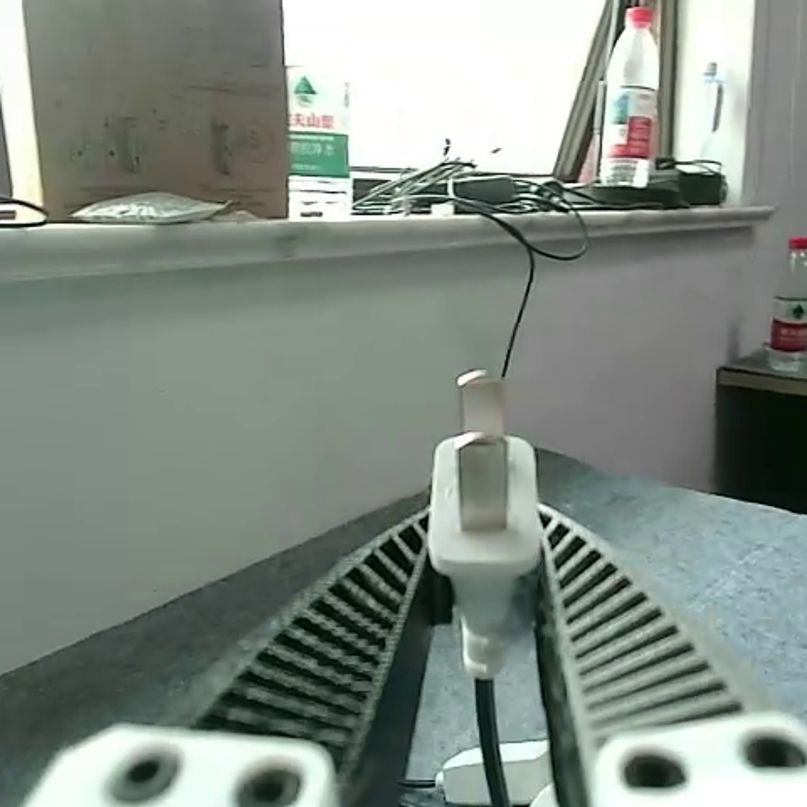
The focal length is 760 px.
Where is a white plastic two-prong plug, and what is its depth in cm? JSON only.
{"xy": [485, 533], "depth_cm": 11.6}
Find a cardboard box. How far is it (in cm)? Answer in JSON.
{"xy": [130, 96], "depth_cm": 51.5}
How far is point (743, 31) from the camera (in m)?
1.216
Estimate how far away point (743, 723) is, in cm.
7.8
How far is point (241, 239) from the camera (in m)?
0.528
